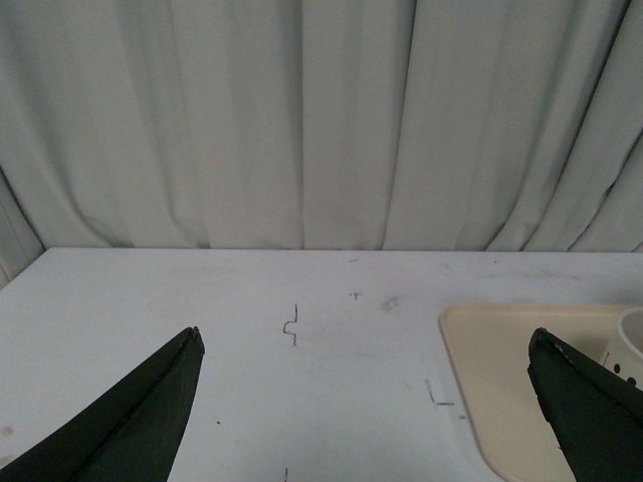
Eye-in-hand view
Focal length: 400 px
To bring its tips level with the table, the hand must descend 25.2 cm.
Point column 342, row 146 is 17.5 cm above the table.
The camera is 32.2 cm above the table.
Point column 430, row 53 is 28.4 cm above the table.
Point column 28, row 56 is 28.1 cm above the table.
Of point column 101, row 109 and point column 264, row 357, point column 101, row 109 is higher.
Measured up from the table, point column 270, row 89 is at 24.5 cm.
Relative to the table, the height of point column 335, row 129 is 19.8 cm.
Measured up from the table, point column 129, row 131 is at 19.5 cm.
